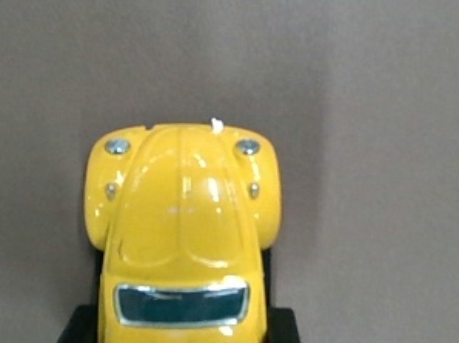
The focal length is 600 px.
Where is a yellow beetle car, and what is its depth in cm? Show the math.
Location: (180, 291)
Edges: (99, 305), (265, 305)
Apparent span = 265 - 99 = 166 px
Real span: about 3.5 cm
Depth = focal length * real span / apparent span = 600 * 3.5 / 166 = 12.7 cm
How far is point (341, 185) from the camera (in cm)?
16.0
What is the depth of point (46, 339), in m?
0.157
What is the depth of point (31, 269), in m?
0.155
